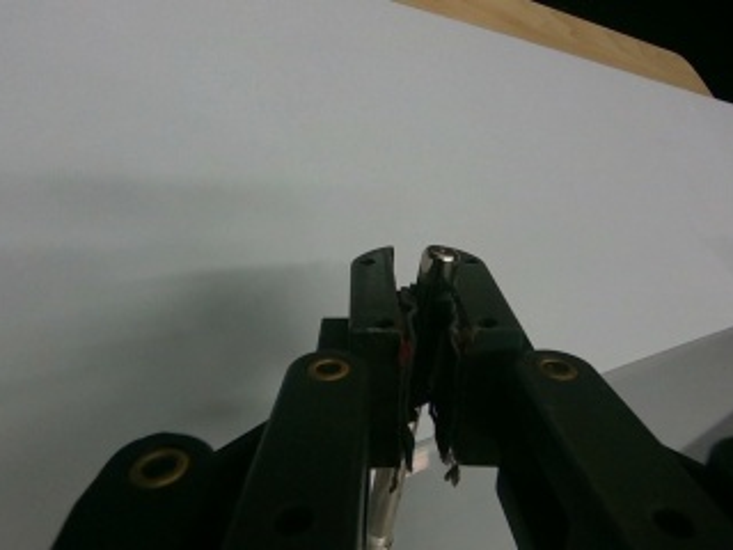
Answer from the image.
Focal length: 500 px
Between point [335, 356] and point [340, 294], how much farther out is the latter?
(A) 3 inches
(B) 5 inches
(A) 3 inches
What is the distance between the camera and point [111, 333]?
4 inches.
Point [237, 150] and point [454, 209]: which is further from the camera?
(A) point [454, 209]
(B) point [237, 150]
(A) point [454, 209]
Between point [237, 150] and point [111, 333], what's the distance?
(A) 3 inches
(B) 5 inches
(A) 3 inches
